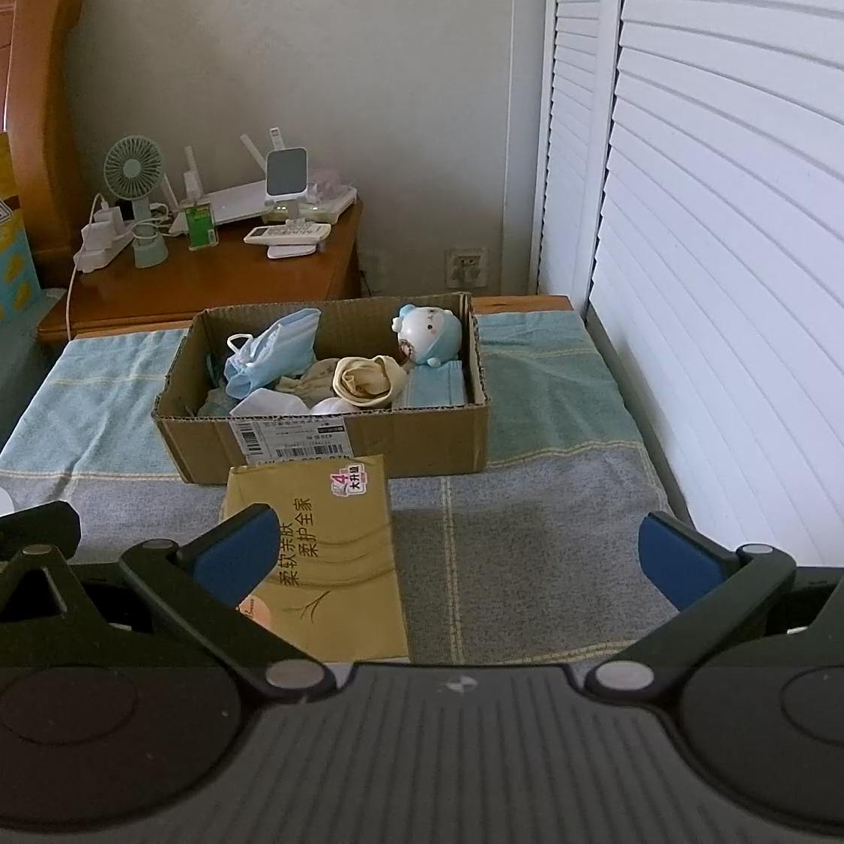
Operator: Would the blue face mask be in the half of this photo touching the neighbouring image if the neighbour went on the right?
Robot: no
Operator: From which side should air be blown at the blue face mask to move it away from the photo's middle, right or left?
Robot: right
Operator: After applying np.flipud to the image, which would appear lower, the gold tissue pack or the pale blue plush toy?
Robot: the pale blue plush toy
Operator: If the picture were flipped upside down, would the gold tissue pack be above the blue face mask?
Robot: yes
